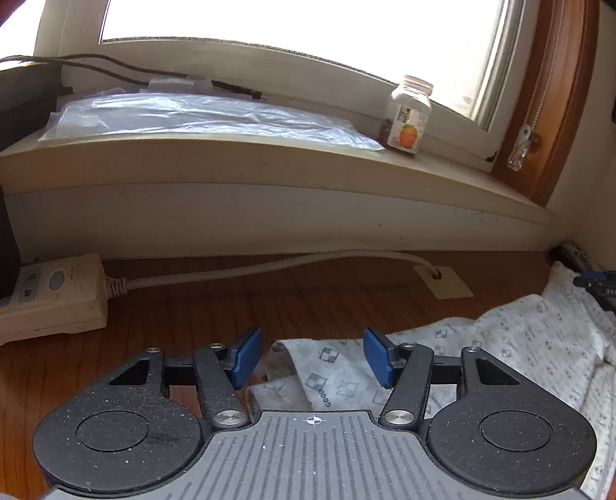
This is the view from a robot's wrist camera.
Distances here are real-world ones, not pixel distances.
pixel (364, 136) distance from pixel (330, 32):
15.5 cm
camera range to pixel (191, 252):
23.5 cm
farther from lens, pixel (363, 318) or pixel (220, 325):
Pixel (363, 318)
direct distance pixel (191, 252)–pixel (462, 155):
43.6 cm
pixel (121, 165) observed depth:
13.5 cm
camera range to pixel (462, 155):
41.8 cm
